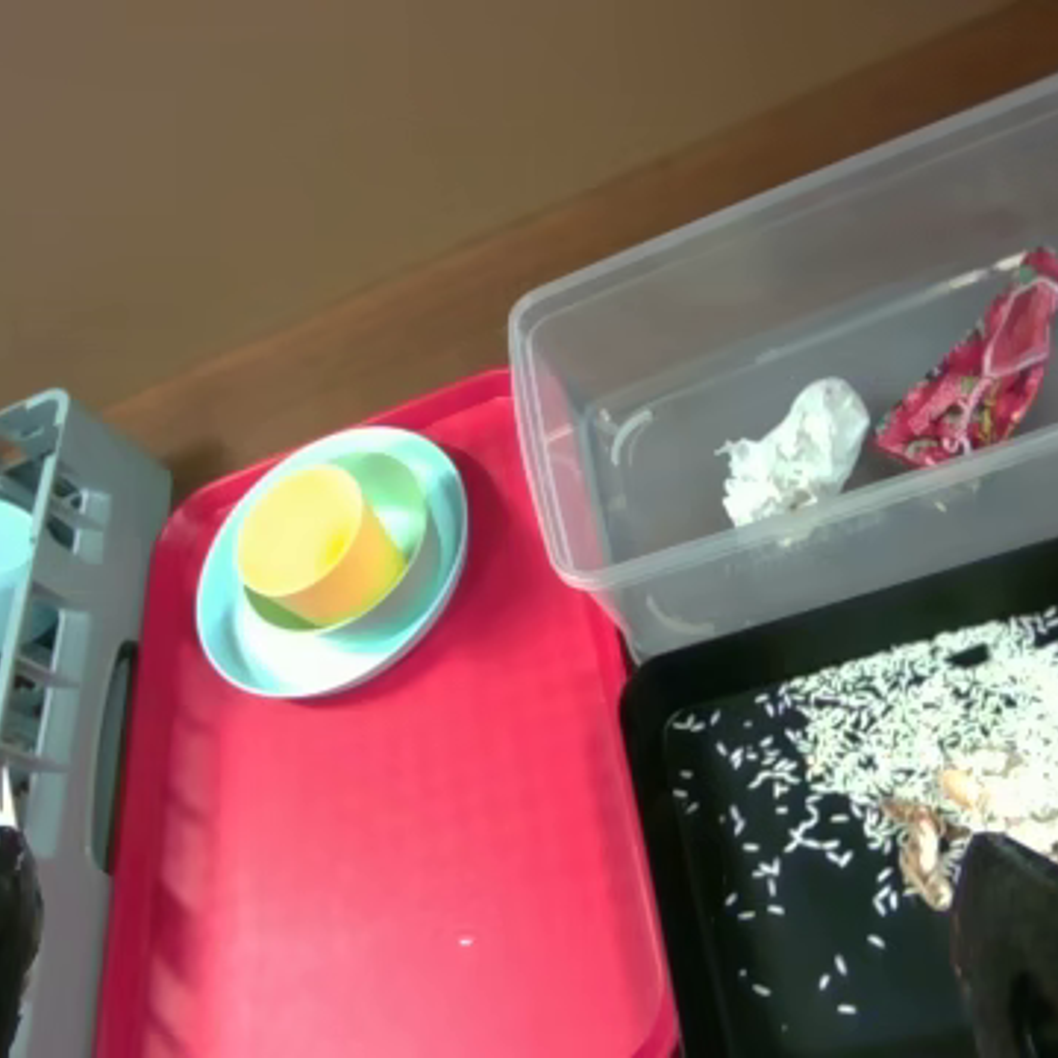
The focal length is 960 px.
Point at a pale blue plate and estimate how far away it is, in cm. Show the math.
Position in the image: (277, 662)
Edges: (223, 675), (445, 453)
Size in pixels = sqrt((445 - 223)^2 + (675 - 453)^2) = 314 px
Real size: about 18.4 cm
Distance = focal length * real size / size in pixels = 960 * 18.4 / 314 = 56.3 cm
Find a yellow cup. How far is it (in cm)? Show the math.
Position in the image: (315, 553)
Edges: (271, 490), (355, 615)
Size in pixels = sqrt((355 - 271)^2 + (615 - 490)^2) = 151 px
Real size: about 8.1 cm
Distance = focal length * real size / size in pixels = 960 * 8.1 / 151 = 51.5 cm
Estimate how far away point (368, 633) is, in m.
0.510
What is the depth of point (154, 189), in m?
0.657
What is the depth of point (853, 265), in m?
0.499
